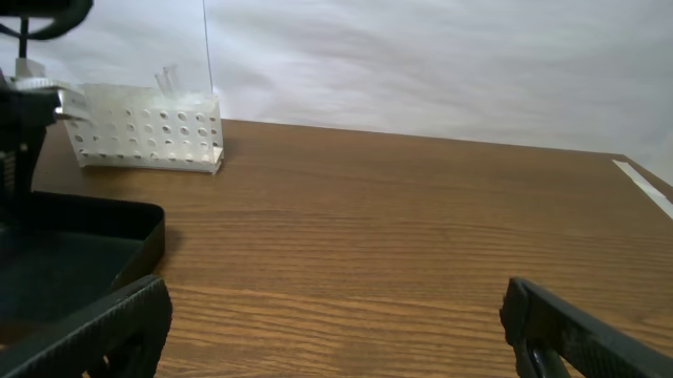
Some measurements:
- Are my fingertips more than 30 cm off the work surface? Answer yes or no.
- No.
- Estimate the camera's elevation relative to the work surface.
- 25.0 cm.
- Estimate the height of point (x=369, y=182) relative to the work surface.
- 0.0 cm.
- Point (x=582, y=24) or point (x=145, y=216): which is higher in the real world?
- Point (x=582, y=24).
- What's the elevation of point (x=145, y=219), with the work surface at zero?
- 2.9 cm.
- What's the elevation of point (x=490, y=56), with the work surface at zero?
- 15.0 cm.
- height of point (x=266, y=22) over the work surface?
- 16.6 cm.
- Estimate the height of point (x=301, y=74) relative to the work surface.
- 9.1 cm.
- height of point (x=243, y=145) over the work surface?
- 0.0 cm.
